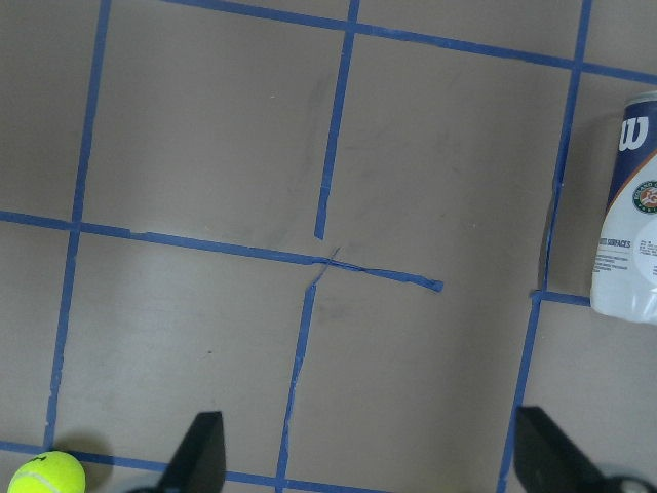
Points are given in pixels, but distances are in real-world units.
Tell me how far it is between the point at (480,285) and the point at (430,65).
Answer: Somewhere around 9.1 in.
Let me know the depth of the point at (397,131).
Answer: About 19.0 in.
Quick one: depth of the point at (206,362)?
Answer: 19.3 in from the camera.
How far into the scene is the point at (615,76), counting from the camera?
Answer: Its depth is about 19.2 in.
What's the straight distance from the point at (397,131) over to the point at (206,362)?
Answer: Around 12.0 in.
